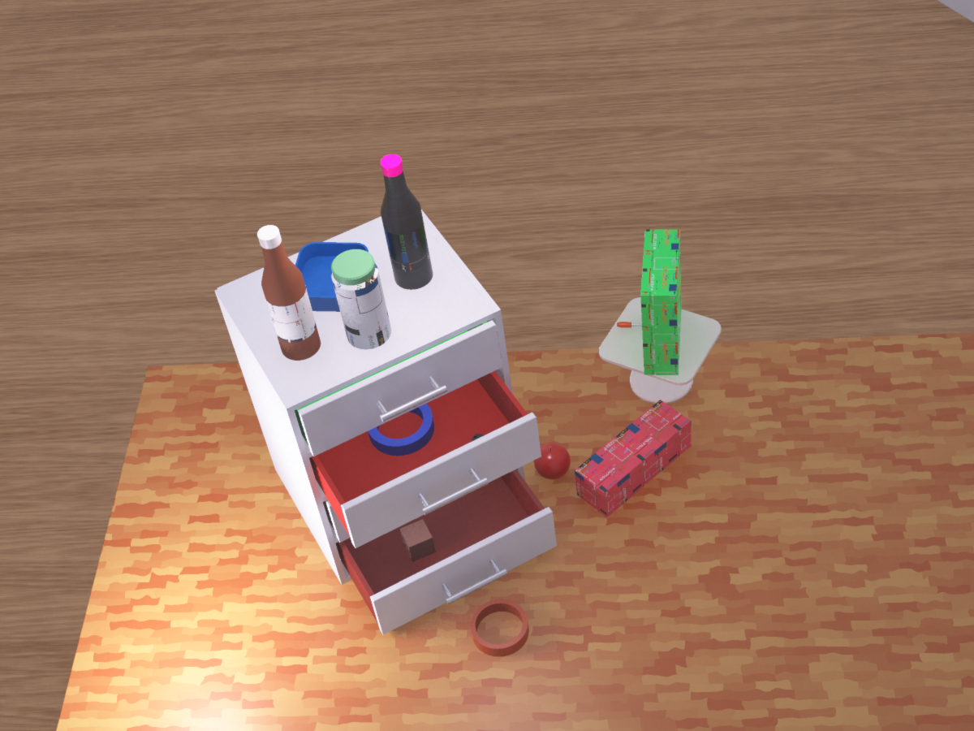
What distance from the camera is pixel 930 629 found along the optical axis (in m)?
2.362

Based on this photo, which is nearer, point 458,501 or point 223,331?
point 458,501

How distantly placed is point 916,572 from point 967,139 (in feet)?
6.856

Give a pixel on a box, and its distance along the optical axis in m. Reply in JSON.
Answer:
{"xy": [661, 302], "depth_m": 2.481}

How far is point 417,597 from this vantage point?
2424 millimetres

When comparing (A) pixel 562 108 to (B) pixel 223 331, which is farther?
(A) pixel 562 108

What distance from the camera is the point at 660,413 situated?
2.615 metres

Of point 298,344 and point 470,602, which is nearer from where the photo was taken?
point 298,344

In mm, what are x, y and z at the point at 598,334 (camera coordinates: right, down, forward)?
(281, -79, 3848)

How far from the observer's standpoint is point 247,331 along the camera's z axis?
231.1cm

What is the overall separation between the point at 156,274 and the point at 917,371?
222.9 cm

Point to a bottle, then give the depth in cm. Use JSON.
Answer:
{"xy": [404, 228], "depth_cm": 224.0}

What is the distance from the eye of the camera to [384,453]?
7.896 ft

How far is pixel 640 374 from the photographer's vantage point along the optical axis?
2.760 metres

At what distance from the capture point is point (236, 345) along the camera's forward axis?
242.9 cm

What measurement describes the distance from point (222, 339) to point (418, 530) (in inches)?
62.99

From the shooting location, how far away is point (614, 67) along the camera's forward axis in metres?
4.562

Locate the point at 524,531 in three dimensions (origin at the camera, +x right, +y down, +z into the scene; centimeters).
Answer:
(6.0, 26.6, 245.2)

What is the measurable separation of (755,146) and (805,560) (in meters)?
2.027
